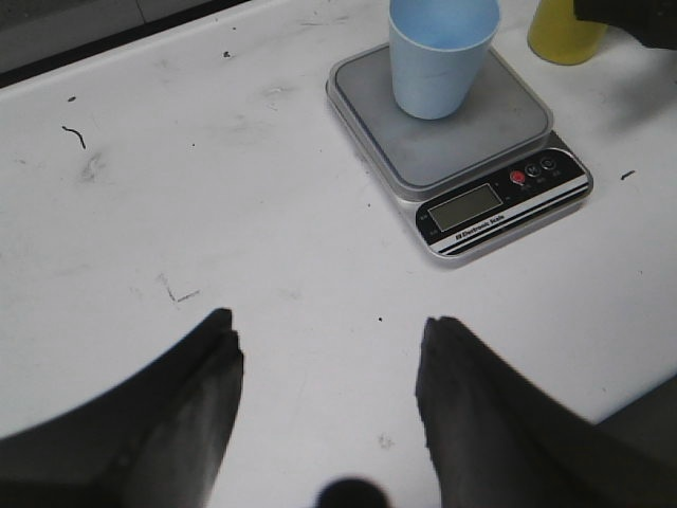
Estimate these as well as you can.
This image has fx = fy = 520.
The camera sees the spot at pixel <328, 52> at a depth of 50.3 centimeters.
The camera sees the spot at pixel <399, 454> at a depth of 33.3 centimeters.
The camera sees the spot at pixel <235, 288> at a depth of 38.9 centimeters.
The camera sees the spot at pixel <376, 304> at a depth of 38.0 centimeters.
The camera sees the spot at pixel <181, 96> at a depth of 48.0 centimeters.
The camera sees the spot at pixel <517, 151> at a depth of 40.7 centimeters.
